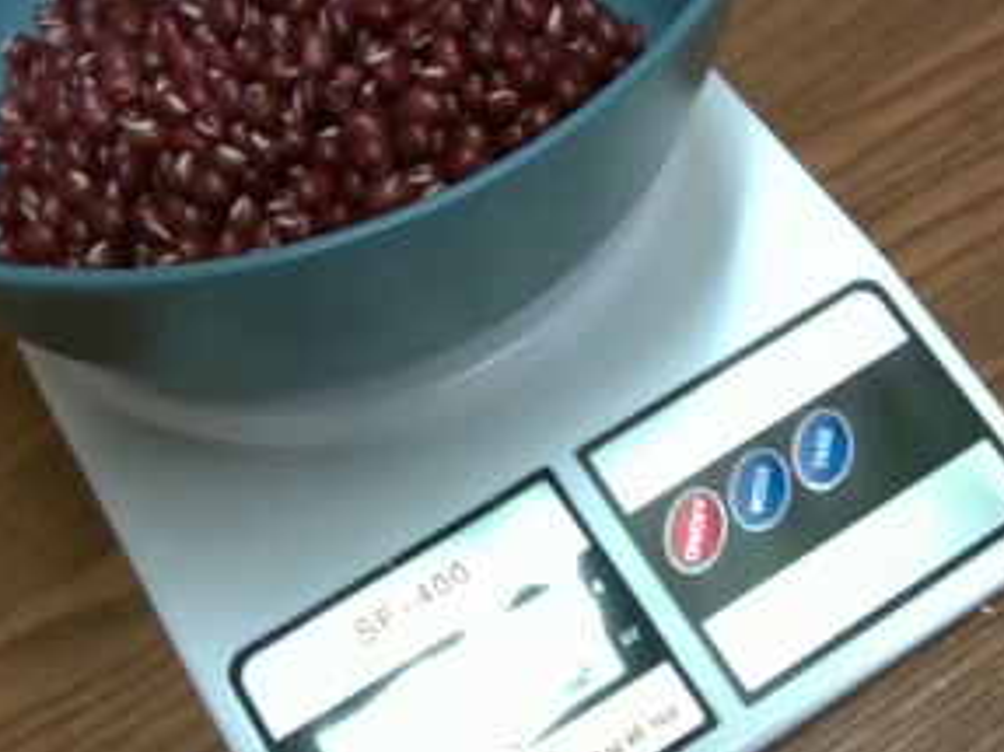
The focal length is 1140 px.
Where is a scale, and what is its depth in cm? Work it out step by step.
Location: (533, 564)
Edges: (196, 677), (898, 276)
Span in the image = √((898 − 196)² + (677 − 276)²) = 808 px
Real span ≈ 15.2 cm
Depth = focal length × real span / span in the image = 1140 × 15.2 / 808 = 21.4 cm
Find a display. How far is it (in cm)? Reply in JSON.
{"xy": [474, 694], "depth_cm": 19.8}
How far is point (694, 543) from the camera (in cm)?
20.6
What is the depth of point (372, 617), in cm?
20.2
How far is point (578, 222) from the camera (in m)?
0.167
